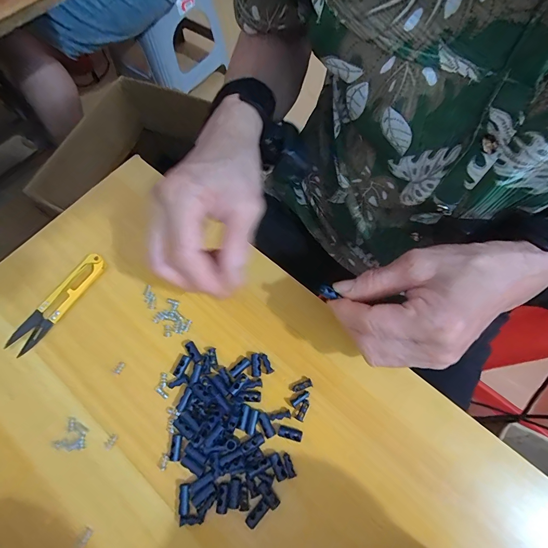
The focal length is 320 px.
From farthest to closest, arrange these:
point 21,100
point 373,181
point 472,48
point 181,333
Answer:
point 21,100 → point 373,181 → point 181,333 → point 472,48

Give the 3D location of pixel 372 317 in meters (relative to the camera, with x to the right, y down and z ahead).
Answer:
(0.061, 0.027, 0.201)

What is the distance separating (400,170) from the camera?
28.6 cm

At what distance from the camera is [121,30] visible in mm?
797

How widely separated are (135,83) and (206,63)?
34.9 cm

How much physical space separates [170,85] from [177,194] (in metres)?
0.977

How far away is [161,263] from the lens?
8.70 inches

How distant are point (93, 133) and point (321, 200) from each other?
0.640m

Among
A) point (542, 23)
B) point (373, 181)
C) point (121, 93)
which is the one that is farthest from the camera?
point (121, 93)

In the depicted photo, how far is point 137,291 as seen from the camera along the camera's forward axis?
302 mm

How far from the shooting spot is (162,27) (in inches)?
34.00

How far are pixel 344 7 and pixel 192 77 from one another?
3.275ft

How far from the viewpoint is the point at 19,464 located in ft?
0.841

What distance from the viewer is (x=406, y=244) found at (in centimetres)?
33.4

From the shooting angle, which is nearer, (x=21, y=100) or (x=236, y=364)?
(x=236, y=364)

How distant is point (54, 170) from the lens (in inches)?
27.63

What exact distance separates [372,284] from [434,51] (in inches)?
5.62

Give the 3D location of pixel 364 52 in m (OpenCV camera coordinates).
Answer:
(0.057, -0.139, 0.203)

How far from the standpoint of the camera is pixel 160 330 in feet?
0.940

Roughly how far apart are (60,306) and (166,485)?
178 millimetres

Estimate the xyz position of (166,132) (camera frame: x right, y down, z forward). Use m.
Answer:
(-0.301, -0.395, 0.905)

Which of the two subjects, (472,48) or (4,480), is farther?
(4,480)
